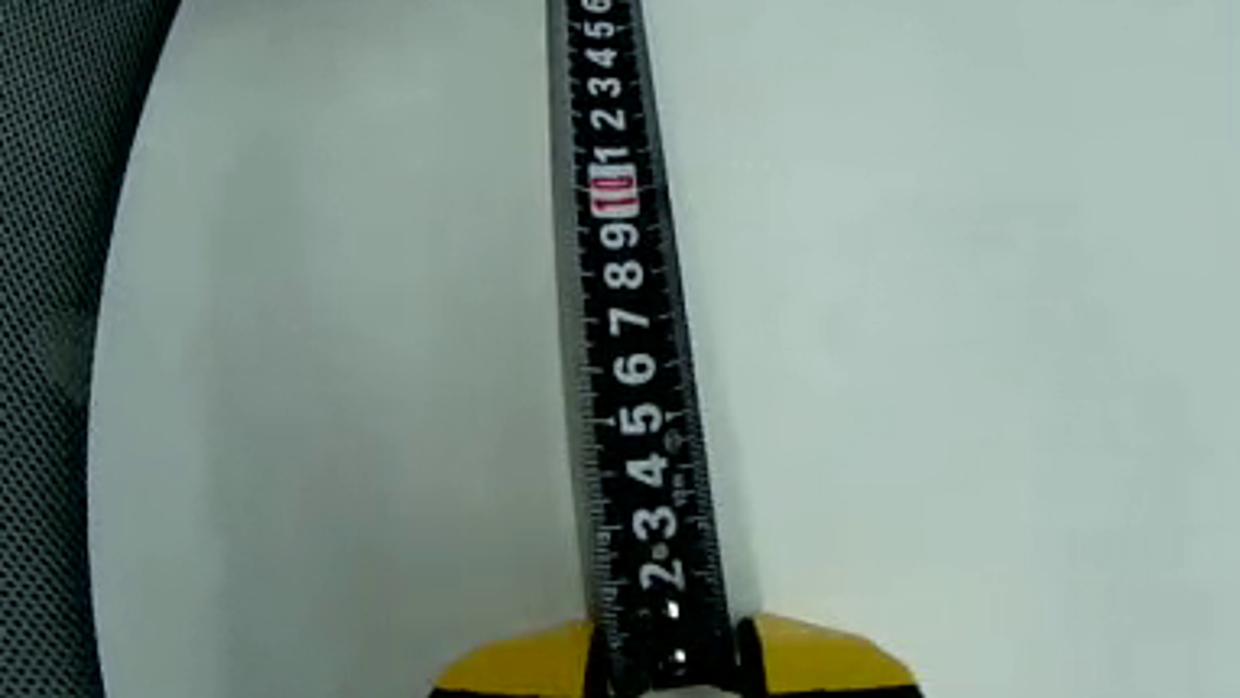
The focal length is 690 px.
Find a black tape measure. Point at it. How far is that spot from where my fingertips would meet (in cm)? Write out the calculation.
Where the fingertips would meet: at (696, 615), depth: about 12.5 cm
Black tape measure: at (644, 485), depth: about 11.7 cm
Forward = object depth - fingertip depth = 11.7 - 12.5 = -0.8 cm
Right of the fingertips: about -1.0 cm
Down from the fingertips: about -3.0 cm
Straight-line distance = sqrt(forward^2 + right^2 + down^2) = sqrt((-0.8)^2 + (-1.0)^2 + (-3.0)^2) = 3.3 cm
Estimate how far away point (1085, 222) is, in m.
0.15
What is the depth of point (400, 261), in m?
0.16
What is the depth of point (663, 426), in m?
0.12
